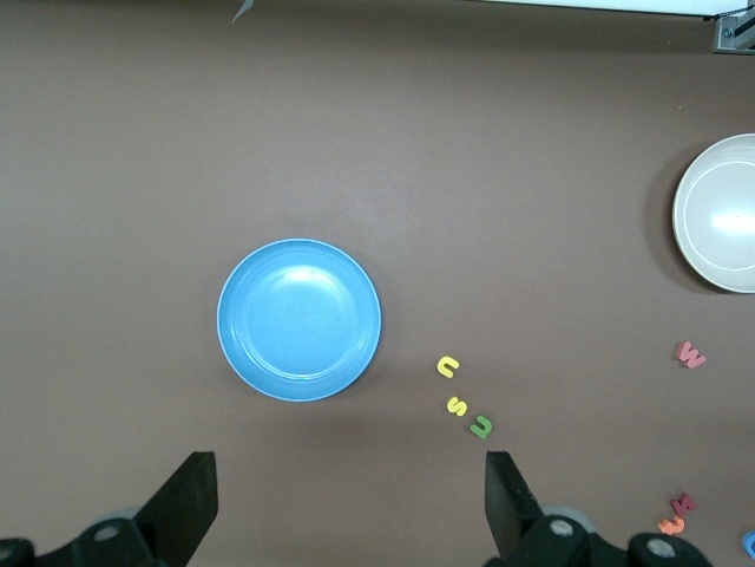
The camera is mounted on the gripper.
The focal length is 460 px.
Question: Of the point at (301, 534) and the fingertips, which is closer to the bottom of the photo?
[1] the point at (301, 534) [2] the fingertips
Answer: 1

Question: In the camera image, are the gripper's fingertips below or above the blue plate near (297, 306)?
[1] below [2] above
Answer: 1

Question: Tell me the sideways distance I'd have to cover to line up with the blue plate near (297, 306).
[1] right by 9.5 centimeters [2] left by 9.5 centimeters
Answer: 2

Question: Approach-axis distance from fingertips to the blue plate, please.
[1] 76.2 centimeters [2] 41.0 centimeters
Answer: 2

